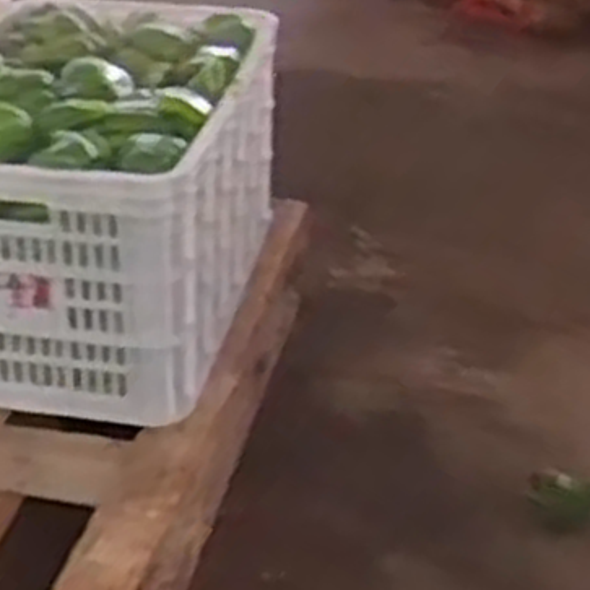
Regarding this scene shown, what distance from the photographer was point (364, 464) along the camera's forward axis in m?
1.549

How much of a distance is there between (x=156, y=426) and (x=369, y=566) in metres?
0.264

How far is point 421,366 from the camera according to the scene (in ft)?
5.756

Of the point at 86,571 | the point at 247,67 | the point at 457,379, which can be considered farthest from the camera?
the point at 457,379

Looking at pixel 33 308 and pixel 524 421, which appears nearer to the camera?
pixel 33 308

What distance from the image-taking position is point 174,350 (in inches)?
51.70

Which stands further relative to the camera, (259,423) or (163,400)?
(259,423)

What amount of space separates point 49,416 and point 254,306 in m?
0.374

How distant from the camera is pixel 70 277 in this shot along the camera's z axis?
4.207 feet

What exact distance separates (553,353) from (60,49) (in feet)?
2.529

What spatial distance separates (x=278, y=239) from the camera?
1817 millimetres

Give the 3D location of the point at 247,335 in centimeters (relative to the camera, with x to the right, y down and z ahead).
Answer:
(-5.9, 5.0, 161.6)

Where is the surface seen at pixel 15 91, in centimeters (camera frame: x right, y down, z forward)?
(-30.3, -21.9, 137.5)

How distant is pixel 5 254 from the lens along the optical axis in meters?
1.281

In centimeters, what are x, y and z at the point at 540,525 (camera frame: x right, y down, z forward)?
(25.4, 23.8, 141.5)

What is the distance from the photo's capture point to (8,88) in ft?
4.542

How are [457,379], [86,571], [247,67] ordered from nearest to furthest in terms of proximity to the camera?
[86,571]
[247,67]
[457,379]

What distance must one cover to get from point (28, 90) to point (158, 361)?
1.095ft

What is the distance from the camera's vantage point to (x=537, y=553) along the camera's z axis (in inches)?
54.53

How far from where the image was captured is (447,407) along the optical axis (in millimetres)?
1647

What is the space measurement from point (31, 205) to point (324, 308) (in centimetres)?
68.4

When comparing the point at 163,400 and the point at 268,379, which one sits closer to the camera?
the point at 163,400

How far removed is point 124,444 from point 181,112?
0.353m
